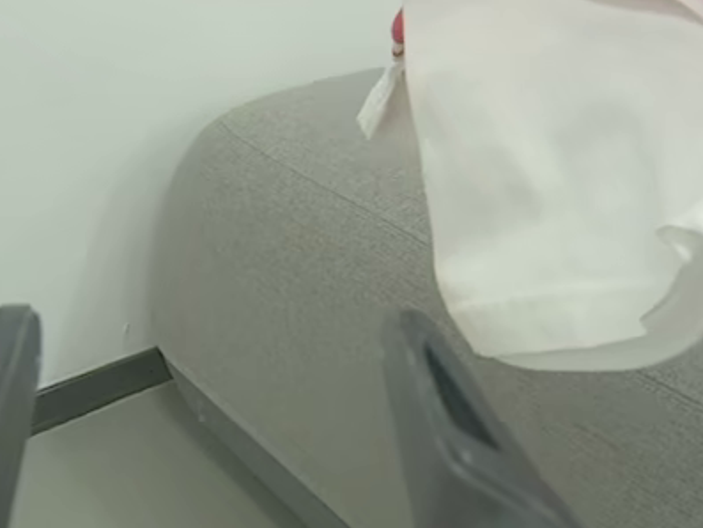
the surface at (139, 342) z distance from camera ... 32.2 inches
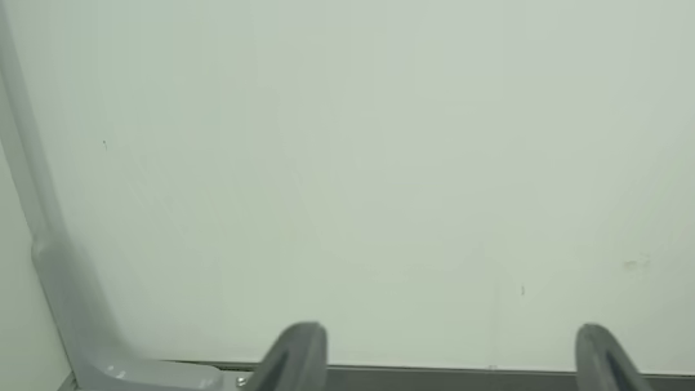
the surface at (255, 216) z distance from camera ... 26.4 inches
